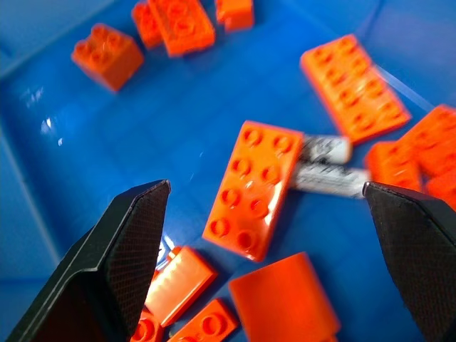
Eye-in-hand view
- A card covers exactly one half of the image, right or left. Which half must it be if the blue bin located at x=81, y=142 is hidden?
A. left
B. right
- A
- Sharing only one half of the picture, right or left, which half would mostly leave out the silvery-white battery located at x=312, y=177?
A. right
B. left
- B
